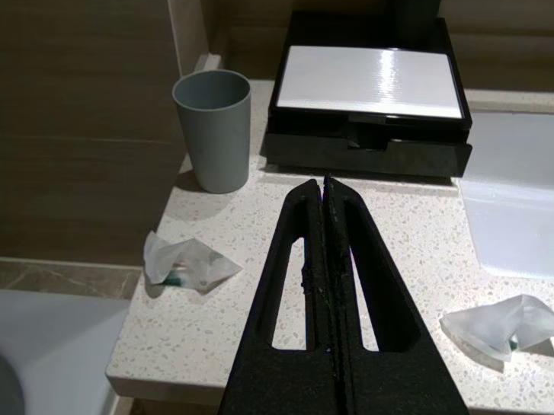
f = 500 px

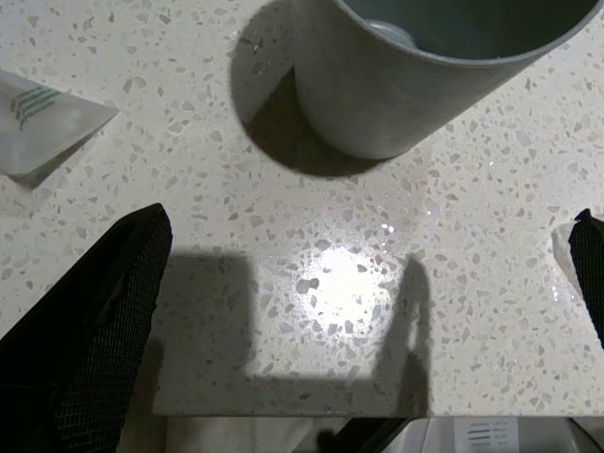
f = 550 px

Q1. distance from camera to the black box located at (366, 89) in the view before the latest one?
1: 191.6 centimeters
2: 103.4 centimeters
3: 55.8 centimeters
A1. 3

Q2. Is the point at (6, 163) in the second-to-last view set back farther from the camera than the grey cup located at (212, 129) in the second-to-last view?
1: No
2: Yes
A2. 2

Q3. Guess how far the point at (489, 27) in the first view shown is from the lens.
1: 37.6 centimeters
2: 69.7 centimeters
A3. 2

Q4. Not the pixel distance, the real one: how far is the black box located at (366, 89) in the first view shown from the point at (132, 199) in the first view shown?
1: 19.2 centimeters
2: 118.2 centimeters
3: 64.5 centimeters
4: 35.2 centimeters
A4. 4

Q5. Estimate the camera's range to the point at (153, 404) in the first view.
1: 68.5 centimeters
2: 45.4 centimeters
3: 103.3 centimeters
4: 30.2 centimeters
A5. 2

